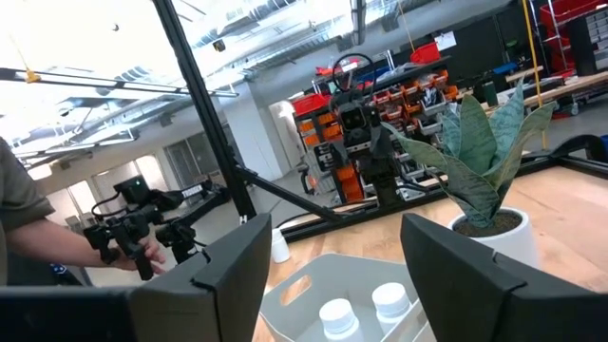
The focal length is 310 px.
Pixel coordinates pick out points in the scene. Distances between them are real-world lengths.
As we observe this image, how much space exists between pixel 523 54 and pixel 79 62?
19.161ft

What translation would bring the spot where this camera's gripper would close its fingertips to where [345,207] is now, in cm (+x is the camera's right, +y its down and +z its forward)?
(10.8, 8.6, 79.9)

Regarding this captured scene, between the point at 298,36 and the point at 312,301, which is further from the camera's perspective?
the point at 298,36

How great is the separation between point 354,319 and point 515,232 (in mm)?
214

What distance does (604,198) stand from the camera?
1.610ft

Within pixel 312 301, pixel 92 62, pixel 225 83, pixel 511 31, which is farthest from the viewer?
pixel 225 83

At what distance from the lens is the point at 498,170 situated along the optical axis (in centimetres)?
35.1

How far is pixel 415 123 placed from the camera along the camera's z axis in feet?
8.730

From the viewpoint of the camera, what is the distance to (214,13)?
12.307ft

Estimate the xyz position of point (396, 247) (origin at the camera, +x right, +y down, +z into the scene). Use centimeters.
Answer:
(17.7, 14.6, 59.0)

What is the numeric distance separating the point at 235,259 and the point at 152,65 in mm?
5060

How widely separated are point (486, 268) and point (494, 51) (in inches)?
207.57

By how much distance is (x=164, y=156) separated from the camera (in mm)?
5031

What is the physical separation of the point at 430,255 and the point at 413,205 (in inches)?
28.22

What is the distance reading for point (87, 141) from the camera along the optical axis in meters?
4.844

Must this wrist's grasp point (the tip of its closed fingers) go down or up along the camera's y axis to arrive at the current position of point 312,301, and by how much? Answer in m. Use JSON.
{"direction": "down", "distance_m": 0.172}

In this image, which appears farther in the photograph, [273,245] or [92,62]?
[92,62]

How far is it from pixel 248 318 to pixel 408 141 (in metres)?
0.342

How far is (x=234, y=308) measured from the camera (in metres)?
0.069

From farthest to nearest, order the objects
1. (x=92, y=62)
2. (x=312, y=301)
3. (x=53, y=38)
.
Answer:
(x=92, y=62) > (x=53, y=38) > (x=312, y=301)

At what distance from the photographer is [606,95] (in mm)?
3903

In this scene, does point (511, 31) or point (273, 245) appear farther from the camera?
point (511, 31)

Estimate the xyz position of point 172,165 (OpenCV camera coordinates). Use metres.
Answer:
(-2.209, -0.107, 5.054)

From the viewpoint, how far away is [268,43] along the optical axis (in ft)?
15.054

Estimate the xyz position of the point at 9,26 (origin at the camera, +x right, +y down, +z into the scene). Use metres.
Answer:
(-2.748, -1.354, 2.813)

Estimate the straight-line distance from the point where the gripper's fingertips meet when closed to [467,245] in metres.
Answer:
0.044

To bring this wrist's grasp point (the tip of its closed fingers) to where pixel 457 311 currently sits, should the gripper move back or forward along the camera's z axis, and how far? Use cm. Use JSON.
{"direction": "back", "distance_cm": 3.6}
